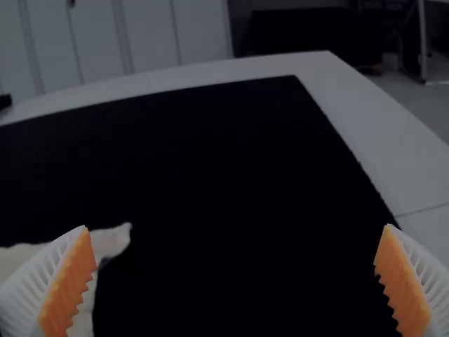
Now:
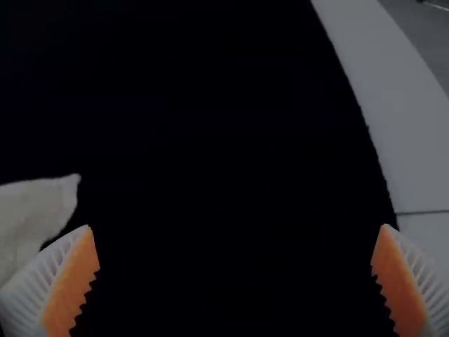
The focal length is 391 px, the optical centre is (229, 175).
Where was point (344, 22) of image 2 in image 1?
[334, 101]
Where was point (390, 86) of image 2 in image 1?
[378, 135]
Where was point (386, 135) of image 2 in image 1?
[378, 168]
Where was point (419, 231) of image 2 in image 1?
[419, 223]
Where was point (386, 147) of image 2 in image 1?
[379, 175]
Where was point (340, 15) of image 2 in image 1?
[330, 96]
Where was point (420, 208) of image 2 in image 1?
[416, 208]
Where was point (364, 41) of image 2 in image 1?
[352, 109]
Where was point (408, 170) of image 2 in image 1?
[401, 186]
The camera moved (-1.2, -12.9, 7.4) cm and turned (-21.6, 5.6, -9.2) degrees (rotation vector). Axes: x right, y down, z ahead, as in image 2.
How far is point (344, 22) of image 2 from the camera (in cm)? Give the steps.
Same point in image 1: (334, 101)
Lens distortion: too large to triangulate
Depth ~ 60.7 cm
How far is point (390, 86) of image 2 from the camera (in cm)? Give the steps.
Same point in image 1: (378, 135)
Lens distortion: too large to triangulate
Depth ~ 50.5 cm
